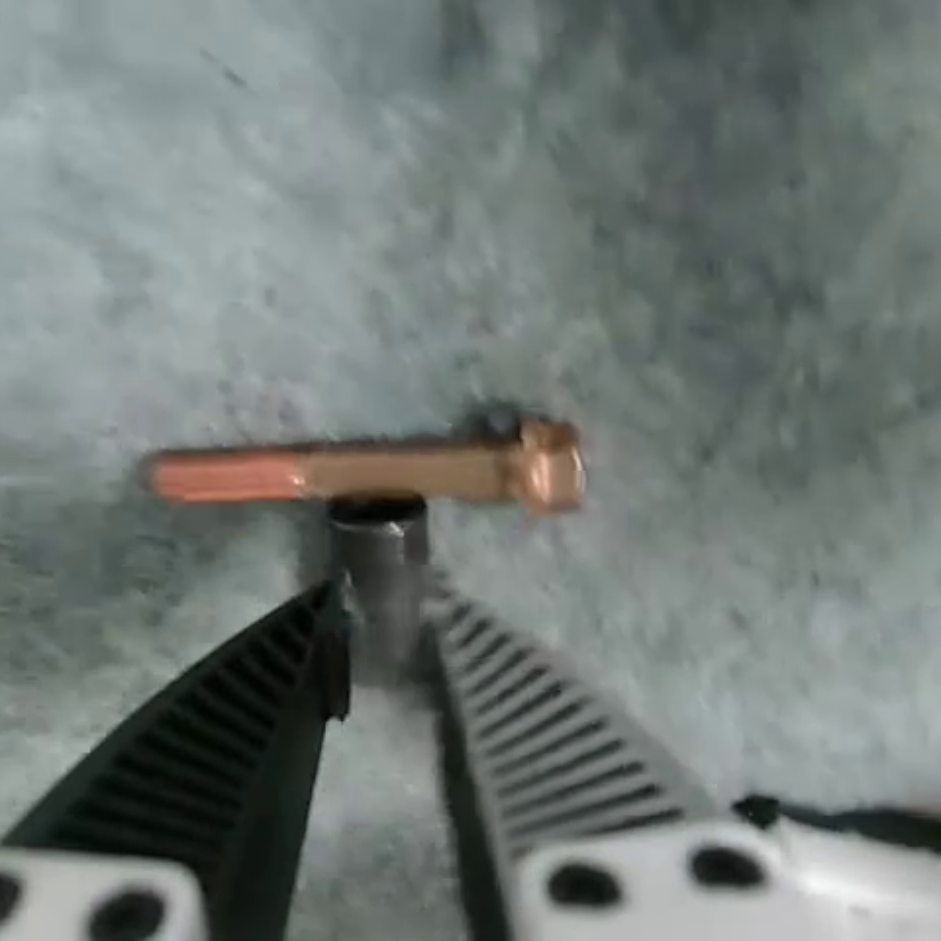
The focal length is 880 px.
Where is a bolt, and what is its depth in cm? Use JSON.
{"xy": [367, 473], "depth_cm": 15.3}
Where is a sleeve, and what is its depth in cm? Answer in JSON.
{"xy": [379, 559], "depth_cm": 13.6}
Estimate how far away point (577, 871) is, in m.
0.073
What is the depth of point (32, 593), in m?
0.174
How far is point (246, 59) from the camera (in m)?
0.137
